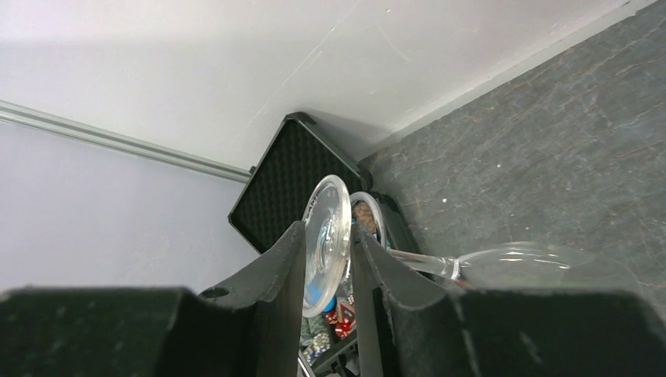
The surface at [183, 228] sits 32 inches from the camera.
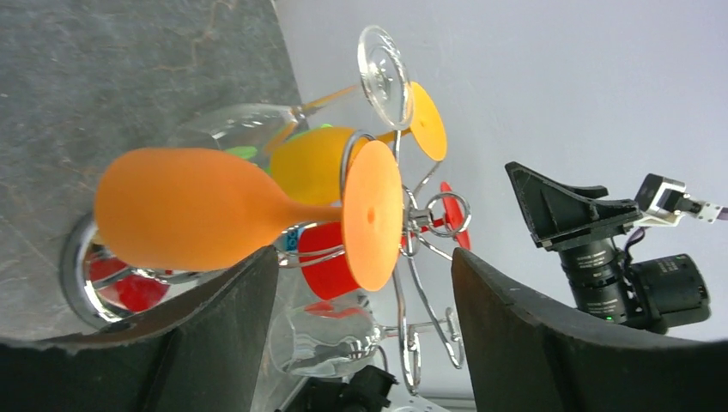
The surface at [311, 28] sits 31 inches from the camera.
